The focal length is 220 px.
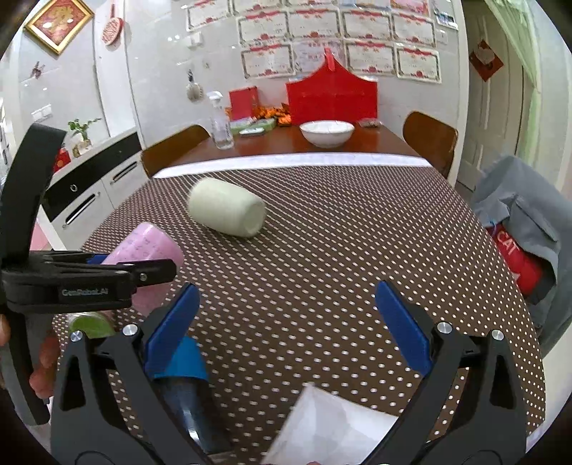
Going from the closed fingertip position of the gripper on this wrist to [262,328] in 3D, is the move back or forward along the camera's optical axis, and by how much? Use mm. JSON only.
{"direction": "forward", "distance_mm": 80}

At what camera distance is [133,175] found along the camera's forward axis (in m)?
1.22

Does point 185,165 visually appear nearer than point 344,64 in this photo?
Yes

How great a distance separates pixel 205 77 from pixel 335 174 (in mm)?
1071

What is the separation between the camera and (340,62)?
2.947ft

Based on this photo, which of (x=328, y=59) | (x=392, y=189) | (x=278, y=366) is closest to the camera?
(x=278, y=366)

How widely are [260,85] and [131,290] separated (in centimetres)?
120.7

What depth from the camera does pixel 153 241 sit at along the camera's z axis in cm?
15.6

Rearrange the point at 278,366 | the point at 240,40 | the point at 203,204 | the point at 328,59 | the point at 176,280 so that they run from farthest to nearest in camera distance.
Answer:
1. the point at 240,40
2. the point at 328,59
3. the point at 203,204
4. the point at 176,280
5. the point at 278,366

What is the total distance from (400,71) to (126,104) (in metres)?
1.77

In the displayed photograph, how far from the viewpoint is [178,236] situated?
0.35 metres

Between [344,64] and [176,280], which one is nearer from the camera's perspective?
[176,280]

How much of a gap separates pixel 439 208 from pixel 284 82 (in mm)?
1022

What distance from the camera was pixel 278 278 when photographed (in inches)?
10.41

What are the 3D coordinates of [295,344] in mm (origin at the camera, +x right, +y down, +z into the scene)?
(7, 121, 192)

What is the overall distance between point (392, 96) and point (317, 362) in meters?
1.25

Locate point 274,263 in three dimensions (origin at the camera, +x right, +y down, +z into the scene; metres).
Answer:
(-0.017, 0.055, 0.285)

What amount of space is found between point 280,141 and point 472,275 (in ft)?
2.22

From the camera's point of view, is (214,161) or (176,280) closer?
(176,280)

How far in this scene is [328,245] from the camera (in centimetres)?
30.3

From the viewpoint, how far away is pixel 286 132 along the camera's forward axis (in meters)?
0.83

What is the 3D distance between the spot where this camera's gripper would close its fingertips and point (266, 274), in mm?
147

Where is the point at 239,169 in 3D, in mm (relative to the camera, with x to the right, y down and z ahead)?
(-125, -133, 552)

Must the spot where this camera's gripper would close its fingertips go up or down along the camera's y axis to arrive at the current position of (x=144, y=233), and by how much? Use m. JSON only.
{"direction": "up", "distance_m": 0.026}

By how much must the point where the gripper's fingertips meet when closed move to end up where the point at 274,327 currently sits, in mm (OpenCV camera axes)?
(-15, 73, 80)

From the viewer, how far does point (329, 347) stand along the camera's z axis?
7.31 inches

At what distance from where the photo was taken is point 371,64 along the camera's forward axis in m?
0.88
